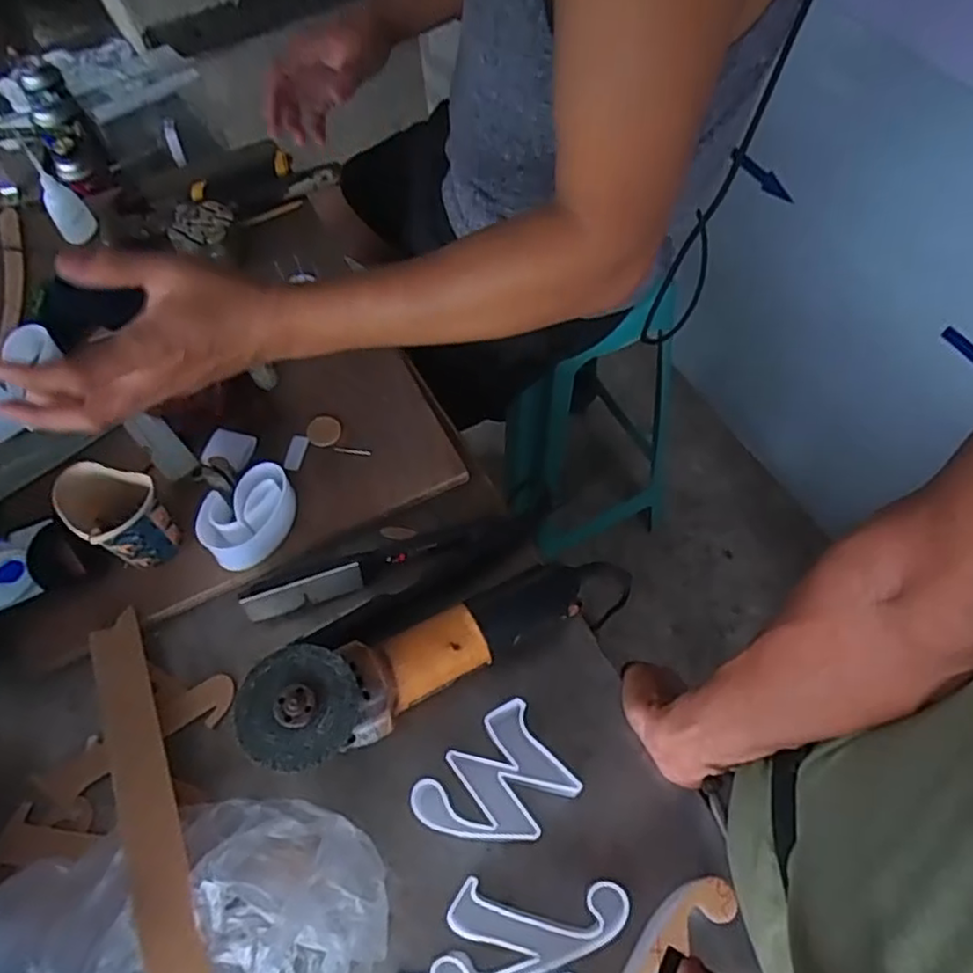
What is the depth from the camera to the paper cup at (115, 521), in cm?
60.1
